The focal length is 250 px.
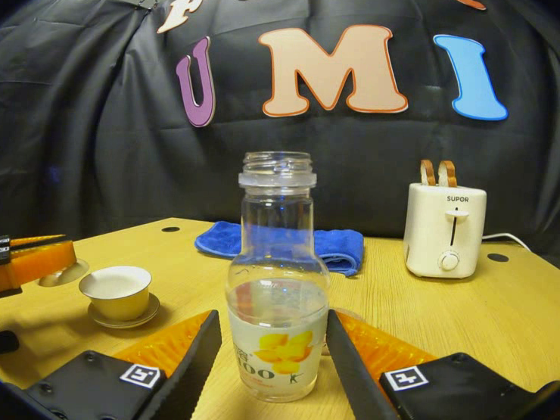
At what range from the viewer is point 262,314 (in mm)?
105

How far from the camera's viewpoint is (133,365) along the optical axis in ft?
0.208

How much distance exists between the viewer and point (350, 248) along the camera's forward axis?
0.404 metres

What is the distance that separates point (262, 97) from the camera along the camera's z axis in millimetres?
598

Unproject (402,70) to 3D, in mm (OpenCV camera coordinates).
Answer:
(299, -386, 432)

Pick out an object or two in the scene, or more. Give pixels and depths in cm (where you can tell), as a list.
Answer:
- open teacup (119, 290)
- white toaster (446, 230): 29.5 cm
- clear water bottle (278, 234)
- lid (63, 276)

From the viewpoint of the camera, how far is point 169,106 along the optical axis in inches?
29.34

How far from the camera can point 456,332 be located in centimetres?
17.7

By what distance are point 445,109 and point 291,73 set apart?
407 mm

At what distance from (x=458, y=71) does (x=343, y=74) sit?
12.25 inches

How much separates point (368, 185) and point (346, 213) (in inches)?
3.91

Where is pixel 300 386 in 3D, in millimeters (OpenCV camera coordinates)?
(13, 130, 115)

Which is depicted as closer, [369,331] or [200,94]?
[369,331]

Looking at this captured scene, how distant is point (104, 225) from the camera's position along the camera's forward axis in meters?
0.875

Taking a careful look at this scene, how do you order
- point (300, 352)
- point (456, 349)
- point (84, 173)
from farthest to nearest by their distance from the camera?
point (84, 173)
point (456, 349)
point (300, 352)

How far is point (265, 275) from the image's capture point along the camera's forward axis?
0.109 meters

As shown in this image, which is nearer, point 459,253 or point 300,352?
point 300,352

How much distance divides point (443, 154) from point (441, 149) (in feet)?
0.043
